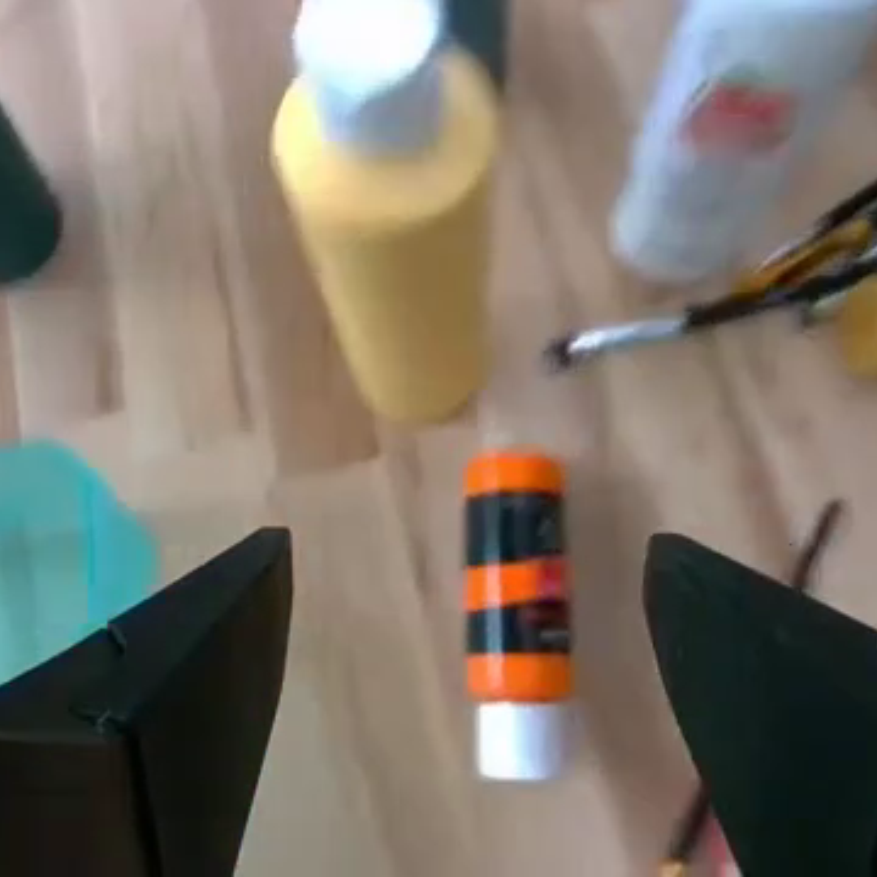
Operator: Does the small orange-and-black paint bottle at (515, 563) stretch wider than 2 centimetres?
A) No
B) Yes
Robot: B
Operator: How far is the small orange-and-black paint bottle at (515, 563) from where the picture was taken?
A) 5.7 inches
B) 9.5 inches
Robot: B
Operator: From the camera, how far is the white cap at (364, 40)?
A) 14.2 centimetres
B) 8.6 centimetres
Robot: A
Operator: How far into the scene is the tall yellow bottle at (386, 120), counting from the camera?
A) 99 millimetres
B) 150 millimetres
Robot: B
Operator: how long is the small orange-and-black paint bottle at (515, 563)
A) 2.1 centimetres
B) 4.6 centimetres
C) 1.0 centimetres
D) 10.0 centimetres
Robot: D
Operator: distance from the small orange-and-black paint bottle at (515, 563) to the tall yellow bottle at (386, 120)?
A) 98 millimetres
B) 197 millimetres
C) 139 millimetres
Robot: C
